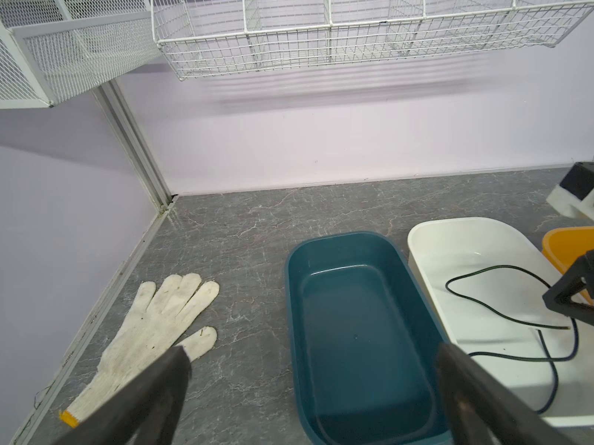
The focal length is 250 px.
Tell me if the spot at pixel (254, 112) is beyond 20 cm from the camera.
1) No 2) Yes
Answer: 2
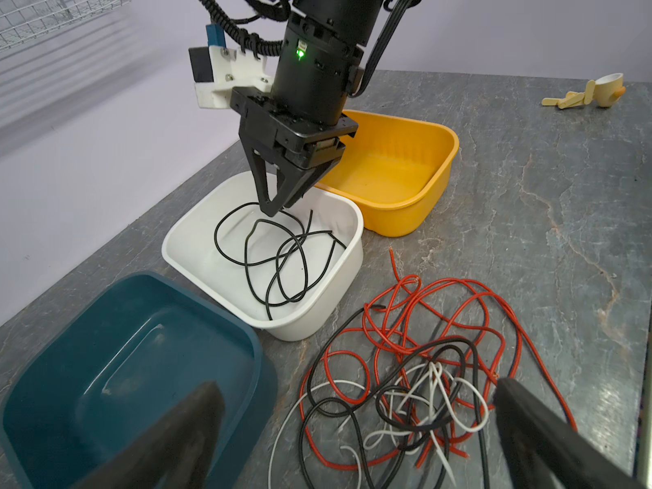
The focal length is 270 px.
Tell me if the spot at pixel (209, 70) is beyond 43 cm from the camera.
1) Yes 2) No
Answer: 2
